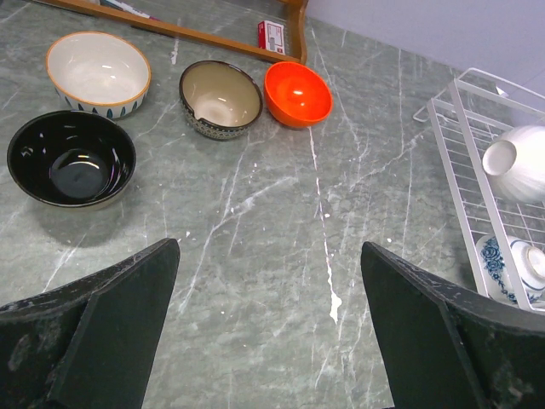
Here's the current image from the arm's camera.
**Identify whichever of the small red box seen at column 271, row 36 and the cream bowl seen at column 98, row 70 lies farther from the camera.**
The small red box.

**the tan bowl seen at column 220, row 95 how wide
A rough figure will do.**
11 centimetres.

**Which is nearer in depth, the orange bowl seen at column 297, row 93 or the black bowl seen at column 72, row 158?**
The black bowl.

